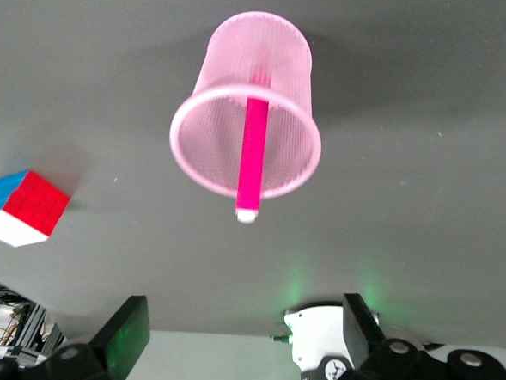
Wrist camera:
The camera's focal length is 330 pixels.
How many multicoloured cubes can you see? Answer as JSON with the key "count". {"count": 1}
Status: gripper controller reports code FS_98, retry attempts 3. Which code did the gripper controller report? The gripper controller reported code FS_98.
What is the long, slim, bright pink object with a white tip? It looks like a pink marker or pen.
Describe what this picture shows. A pink mesh cup with a bright pink pen in it lies on a grey surface, with a robot gripper's black fingers at the bottom of the view.
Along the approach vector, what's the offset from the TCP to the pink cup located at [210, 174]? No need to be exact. 7 cm
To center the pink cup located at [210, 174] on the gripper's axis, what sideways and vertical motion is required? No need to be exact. 3 cm to the left, 7 cm up
